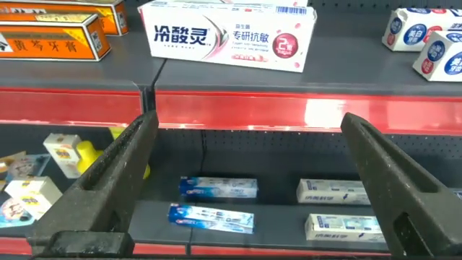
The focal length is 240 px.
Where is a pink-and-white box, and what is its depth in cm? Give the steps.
Pixel: (230, 35)
Opposite edges: (143, 21), (309, 40)
Span in pixels = sqrt((309 - 143)^2 + (40 - 21)^2) = 167 px
True span ≈ 18.6 cm
Distance from the camera = focal length * true span / span in pixels = 240 * 18.6 / 167 = 26.7 cm
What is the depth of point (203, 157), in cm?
73.1
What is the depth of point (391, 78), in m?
0.27
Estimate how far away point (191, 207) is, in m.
0.57
